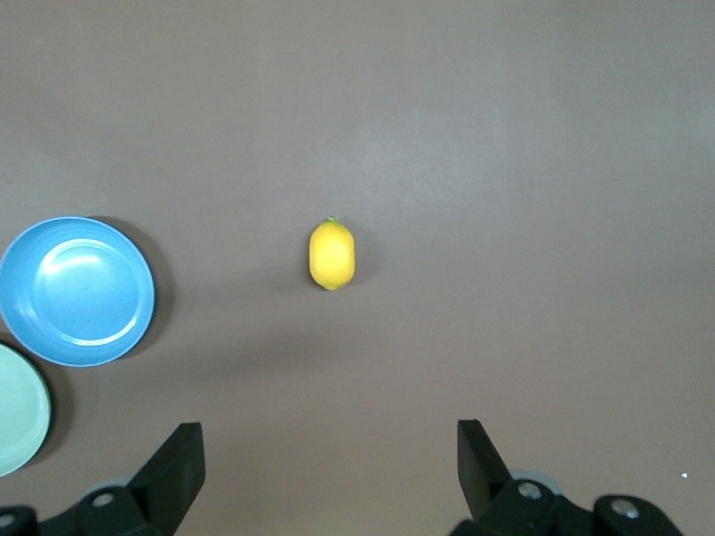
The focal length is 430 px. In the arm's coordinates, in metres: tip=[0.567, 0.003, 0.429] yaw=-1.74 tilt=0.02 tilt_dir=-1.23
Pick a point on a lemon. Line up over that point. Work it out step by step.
Lemon: pixel (332, 254)
Where the gripper would land: (343, 284)
Error right in the image ≈ -0.013 m
Error up in the image ≈ 0.039 m
Image right, in the arm's axes = (cos(yaw), sin(yaw)) = (cos(-1.74), sin(-1.74)) = (-0.168, -0.986)
Image up, in the arm's axes = (-sin(yaw), cos(yaw)) = (0.986, -0.168)
Move = error right × image right + error up × image up = -0.013 × (-0.168, -0.986) + 0.039 × (0.986, -0.168) = (0.041, 0.006) m
Goal = tip + move = (0.567, 0.003) + (0.041, 0.006) = (0.608, 0.009) m
Length of the move = √(0.041² + 0.006²) = 0.041 m
Lined up to begin with (within 0.02 m)? 0.041 ≥ 0.02, so no
